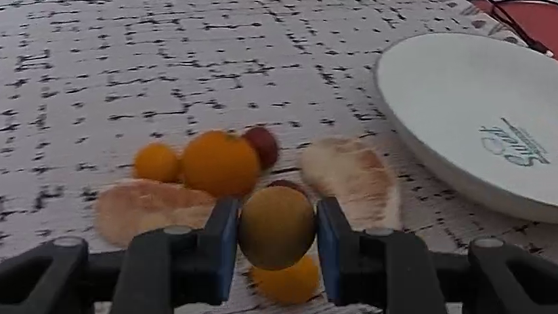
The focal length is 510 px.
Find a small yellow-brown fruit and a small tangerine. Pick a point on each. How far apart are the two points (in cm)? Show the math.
Small yellow-brown fruit: pixel (277, 228), depth ~ 13.1 cm
Small tangerine: pixel (158, 163), depth ~ 24.4 cm
Difference in the image plane ~ 5.9 cm
Depth difference = 24.4 - 13.1 = 11.3 cm
Distance = sqrt(difference in the image plane**2 + depth difference**2) = sqrt(5.9**2 + 11.3**2) = 12.7 cm
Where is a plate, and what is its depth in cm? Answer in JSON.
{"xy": [455, 97], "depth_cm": 35.5}
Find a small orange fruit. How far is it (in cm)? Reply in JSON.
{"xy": [286, 281], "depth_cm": 19.7}
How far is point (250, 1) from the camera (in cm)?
49.3
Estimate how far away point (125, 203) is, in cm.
22.2
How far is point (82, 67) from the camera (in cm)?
34.4
